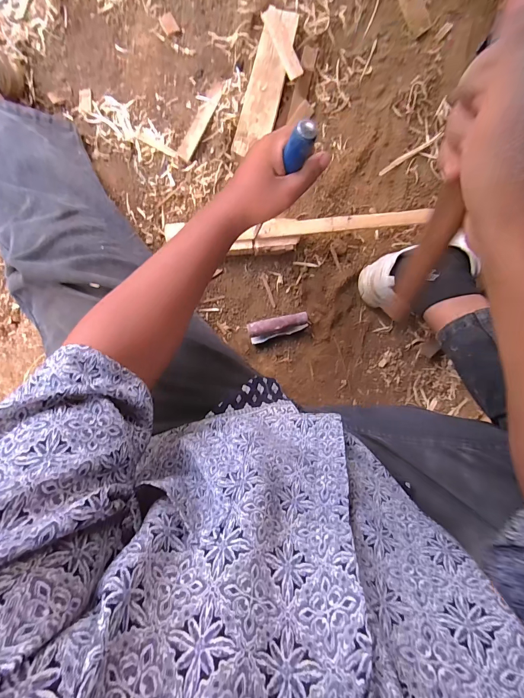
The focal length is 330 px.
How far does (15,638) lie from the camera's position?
0.135m

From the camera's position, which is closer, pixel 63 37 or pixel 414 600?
pixel 414 600

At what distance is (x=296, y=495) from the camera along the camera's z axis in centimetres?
26.7

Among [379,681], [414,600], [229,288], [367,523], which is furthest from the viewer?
[229,288]

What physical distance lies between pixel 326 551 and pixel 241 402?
7.97 inches

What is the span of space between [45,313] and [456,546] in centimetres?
49.2

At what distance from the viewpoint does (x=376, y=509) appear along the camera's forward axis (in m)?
0.282

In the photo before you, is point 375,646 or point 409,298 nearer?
point 375,646

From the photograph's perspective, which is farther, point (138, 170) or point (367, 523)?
point (138, 170)

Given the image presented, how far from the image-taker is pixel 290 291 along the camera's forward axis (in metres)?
0.578

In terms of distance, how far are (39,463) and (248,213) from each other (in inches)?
11.70

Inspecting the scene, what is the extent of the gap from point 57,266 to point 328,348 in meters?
0.425

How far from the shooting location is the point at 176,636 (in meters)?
0.164

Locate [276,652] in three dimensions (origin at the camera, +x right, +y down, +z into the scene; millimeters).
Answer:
(7, 155, 169)

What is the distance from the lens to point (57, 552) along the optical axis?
0.172 meters

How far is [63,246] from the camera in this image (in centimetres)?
40.6

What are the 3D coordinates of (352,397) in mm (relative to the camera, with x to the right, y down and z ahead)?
(165, 89, 601)

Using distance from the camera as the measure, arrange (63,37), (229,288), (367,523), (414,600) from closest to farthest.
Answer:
1. (414,600)
2. (367,523)
3. (229,288)
4. (63,37)

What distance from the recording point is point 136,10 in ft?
1.996

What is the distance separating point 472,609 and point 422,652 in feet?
0.151

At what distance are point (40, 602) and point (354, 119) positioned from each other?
2.366 ft

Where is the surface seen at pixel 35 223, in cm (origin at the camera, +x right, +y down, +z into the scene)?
(-28.4, -15.7, 41.5)

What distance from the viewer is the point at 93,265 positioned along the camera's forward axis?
0.411 meters
